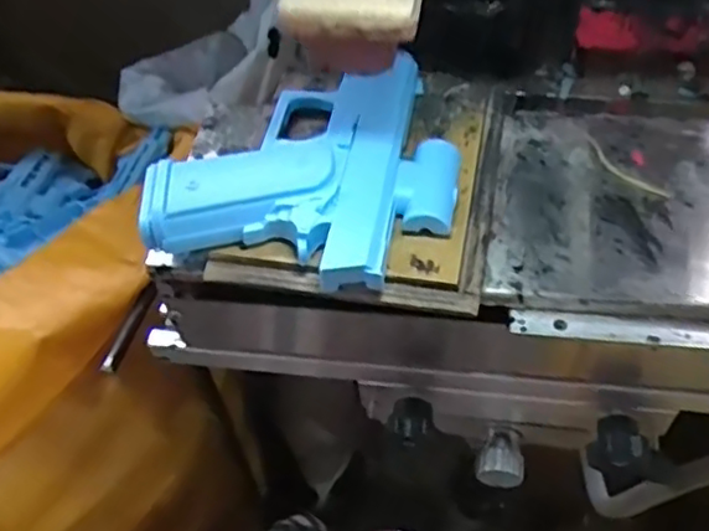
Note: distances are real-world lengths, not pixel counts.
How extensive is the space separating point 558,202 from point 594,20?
0.10 m

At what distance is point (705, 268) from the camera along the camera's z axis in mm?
297

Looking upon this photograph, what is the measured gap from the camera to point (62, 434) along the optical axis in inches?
20.84

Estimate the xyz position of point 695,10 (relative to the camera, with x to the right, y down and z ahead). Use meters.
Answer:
(0.157, -0.117, 0.336)

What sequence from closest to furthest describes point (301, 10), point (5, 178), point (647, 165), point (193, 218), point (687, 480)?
point (301, 10) < point (193, 218) < point (647, 165) < point (687, 480) < point (5, 178)

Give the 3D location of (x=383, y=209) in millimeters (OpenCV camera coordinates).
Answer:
(12, -23, 293)

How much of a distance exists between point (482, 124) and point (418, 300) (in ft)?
0.34

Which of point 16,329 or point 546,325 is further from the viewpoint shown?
point 16,329

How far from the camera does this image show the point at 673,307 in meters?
0.29

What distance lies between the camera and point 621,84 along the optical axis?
401 millimetres

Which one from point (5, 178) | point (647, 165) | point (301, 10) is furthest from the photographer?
point (5, 178)

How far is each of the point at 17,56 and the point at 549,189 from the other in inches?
50.86

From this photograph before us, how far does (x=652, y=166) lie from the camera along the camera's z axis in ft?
1.09

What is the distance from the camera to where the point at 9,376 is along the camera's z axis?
1.520 feet

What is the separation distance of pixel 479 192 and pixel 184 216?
12.7 cm

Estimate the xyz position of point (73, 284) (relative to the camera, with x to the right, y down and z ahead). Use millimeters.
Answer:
(-186, 13, 483)

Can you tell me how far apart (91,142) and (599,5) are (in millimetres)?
555

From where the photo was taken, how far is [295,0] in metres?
0.25

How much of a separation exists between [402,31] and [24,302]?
34.2cm

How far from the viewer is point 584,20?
35.1 cm

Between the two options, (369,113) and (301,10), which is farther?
(369,113)

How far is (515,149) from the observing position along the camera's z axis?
0.35 meters

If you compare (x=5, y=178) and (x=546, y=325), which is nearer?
(x=546, y=325)
